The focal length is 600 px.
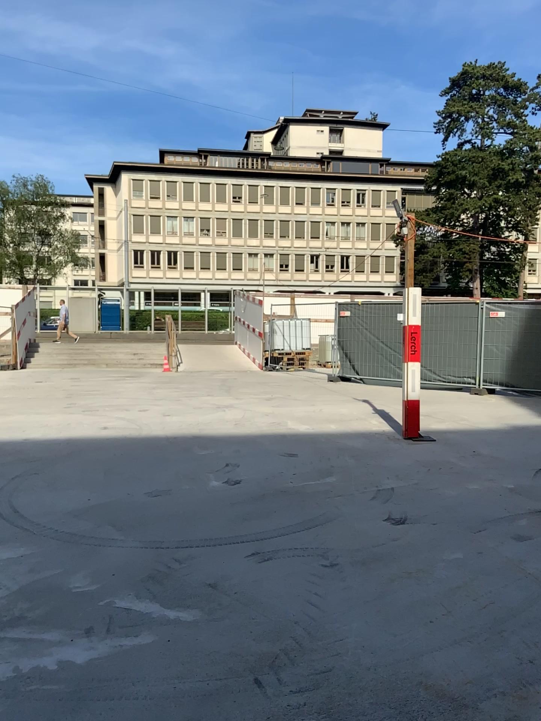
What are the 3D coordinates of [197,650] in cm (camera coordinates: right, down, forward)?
(-34, 142, 285)

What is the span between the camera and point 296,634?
9.90ft

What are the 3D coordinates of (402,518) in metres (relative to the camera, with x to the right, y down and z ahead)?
(1.04, 1.30, 4.68)

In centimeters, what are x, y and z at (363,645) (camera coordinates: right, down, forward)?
(46, 142, 291)

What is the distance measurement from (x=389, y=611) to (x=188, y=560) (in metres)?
1.34

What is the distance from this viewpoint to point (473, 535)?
435cm

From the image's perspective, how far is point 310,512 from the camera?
477cm

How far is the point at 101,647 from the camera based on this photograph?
2863 millimetres

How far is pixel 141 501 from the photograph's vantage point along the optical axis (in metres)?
4.88

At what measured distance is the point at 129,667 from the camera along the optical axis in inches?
106

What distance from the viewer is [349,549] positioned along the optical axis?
4105 mm

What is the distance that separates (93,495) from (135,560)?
125cm

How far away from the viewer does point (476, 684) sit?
2.61 metres

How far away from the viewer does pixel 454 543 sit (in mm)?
4195
